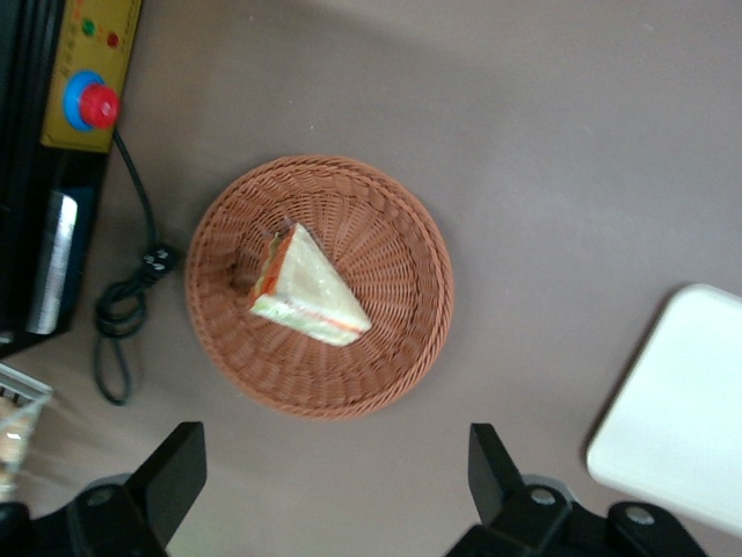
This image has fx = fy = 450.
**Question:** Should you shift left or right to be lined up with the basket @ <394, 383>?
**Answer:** right

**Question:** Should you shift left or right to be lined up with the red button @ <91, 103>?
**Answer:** left

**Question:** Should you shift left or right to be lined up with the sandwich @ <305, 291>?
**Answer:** left

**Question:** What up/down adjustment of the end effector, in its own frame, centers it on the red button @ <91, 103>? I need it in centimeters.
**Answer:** up: 18

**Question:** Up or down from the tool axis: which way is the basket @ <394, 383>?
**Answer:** down

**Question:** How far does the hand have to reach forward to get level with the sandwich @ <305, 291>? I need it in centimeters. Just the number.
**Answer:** 28

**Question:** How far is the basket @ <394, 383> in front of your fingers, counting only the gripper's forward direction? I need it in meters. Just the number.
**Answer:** 0.33

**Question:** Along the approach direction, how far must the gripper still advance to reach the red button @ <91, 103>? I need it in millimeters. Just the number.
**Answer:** 302

